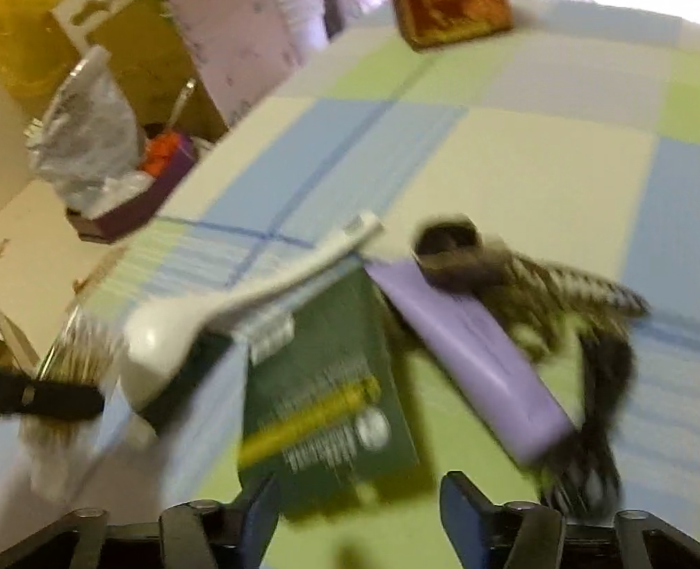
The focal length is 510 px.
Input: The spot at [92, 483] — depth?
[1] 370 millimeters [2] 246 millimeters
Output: 2
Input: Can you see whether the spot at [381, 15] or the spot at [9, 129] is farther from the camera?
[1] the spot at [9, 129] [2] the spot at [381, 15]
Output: 1
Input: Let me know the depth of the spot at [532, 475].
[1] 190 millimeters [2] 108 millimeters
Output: 1
